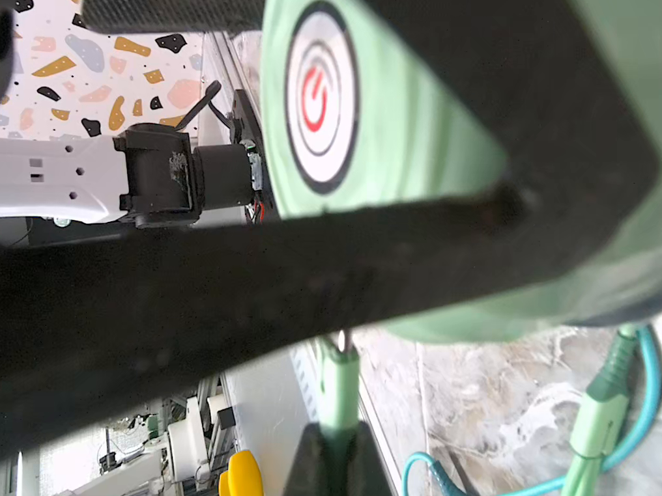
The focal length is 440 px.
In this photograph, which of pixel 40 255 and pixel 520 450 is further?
pixel 520 450

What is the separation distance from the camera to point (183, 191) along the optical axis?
42.8 centimetres

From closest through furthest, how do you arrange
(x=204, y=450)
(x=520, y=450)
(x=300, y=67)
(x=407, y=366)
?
(x=300, y=67) < (x=520, y=450) < (x=407, y=366) < (x=204, y=450)

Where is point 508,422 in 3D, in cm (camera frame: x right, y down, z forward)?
(7.8, 7.0, 20.0)

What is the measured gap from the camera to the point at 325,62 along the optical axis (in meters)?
0.062

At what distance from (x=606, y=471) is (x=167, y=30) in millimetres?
193

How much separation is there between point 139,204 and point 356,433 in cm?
36.1

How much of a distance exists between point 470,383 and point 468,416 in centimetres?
1.7

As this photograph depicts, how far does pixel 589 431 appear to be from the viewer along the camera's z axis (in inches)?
6.13

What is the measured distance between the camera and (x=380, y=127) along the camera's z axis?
0.053 metres

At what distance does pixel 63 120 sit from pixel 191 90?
203 millimetres

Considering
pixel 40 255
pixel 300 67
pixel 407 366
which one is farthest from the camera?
pixel 407 366

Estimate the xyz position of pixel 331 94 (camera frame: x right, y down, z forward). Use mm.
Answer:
(0, -21, 62)

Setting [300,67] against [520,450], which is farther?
[520,450]

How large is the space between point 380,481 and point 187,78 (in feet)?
2.402

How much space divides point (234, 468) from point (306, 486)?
618mm

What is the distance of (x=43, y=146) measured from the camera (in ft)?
1.116

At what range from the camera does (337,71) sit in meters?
0.060

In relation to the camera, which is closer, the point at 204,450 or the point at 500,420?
the point at 500,420

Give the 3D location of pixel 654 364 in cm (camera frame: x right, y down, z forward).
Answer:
(9.9, 3.3, 13.7)

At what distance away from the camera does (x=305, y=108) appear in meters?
0.070

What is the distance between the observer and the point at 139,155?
0.396 metres

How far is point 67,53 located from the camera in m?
0.609
